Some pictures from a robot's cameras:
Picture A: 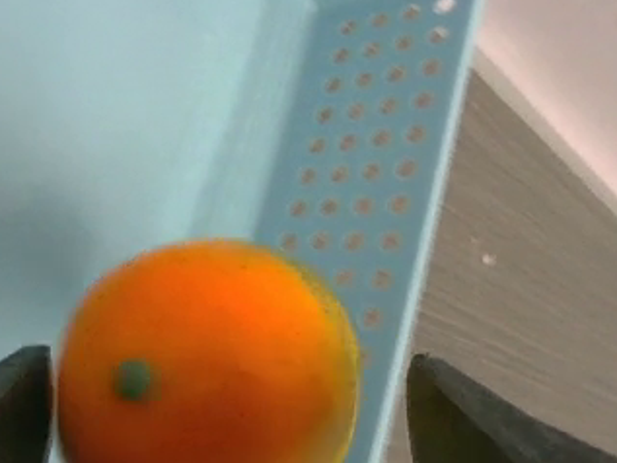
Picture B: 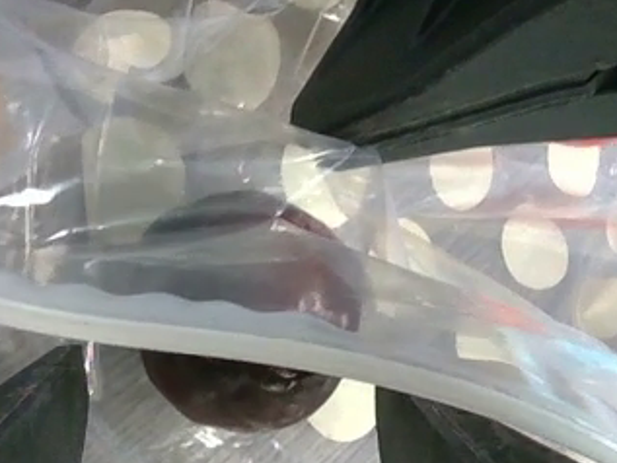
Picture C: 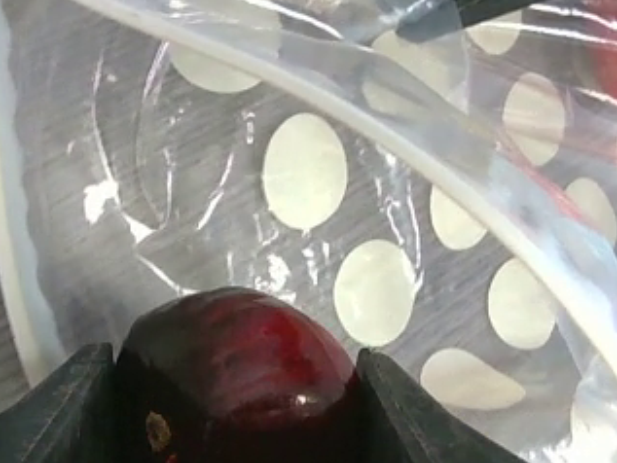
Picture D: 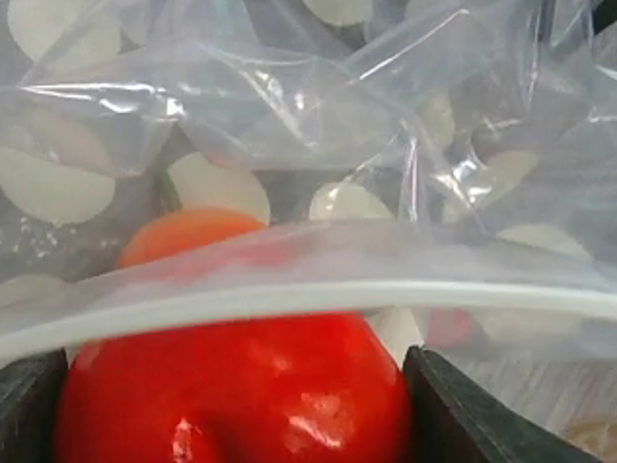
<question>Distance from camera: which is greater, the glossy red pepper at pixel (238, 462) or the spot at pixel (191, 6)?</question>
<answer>spot at pixel (191, 6)</answer>
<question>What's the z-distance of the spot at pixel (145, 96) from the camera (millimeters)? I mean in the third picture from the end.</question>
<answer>167</answer>
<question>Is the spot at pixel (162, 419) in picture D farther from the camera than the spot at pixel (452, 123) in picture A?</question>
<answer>no</answer>
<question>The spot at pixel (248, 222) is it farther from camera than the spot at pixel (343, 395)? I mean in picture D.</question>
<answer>yes</answer>
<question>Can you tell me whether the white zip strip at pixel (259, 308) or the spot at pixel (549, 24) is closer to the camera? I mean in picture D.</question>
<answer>white zip strip at pixel (259, 308)</answer>
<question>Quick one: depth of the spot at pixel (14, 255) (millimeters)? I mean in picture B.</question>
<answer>145</answer>
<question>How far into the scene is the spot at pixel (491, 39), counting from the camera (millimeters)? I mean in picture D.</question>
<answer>197</answer>
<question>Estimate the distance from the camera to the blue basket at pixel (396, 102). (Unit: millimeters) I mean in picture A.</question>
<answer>310</answer>
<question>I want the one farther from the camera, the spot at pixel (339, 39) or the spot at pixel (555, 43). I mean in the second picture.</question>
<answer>spot at pixel (339, 39)</answer>
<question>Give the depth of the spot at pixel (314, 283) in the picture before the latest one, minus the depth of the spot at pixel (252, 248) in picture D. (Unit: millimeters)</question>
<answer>57</answer>
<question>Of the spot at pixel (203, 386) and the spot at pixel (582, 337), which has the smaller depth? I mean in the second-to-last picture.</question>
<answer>spot at pixel (203, 386)</answer>
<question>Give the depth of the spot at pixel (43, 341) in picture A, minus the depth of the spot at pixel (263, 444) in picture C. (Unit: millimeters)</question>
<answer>130</answer>
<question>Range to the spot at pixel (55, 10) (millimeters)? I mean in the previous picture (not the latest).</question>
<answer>162</answer>
